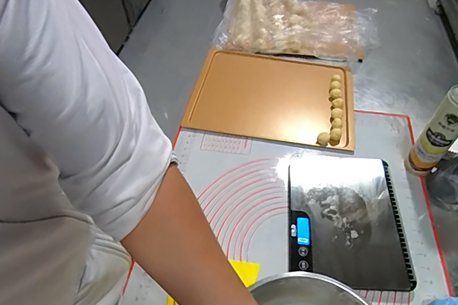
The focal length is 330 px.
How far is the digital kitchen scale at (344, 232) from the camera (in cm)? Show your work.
Endpoints: (354, 157), (354, 289)
True size ~ 28.0 cm
Apparent size = 289 - 157 = 132 px
Depth = focal length * true size / apparent size = 330 * 28.0 / 132 = 70.0 cm
